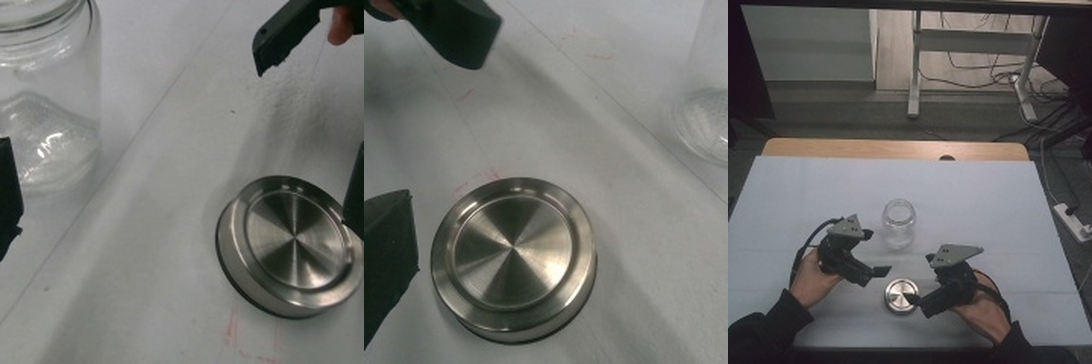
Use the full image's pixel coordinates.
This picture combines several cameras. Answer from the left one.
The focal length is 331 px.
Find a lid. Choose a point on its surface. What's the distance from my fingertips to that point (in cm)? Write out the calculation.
Where the fingertips would meet: pixel (177, 167), depth ≈ 10.8 cm
Lid: pixel (293, 246), depth ≈ 16.4 cm
Ahead = object depth - fingertip depth = 16.4 - 10.8 = 5.6 cm
Right of the fingertips ≈ 6.1 cm
Down from the fingertips ≈ 3.7 cm
Total distance = √(ahead² + right² + down²) = √(5.6² + 6.1² + 3.7²) = 9.1 cm
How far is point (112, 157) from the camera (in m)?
0.196
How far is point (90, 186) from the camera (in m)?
0.183
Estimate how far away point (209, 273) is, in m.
0.168
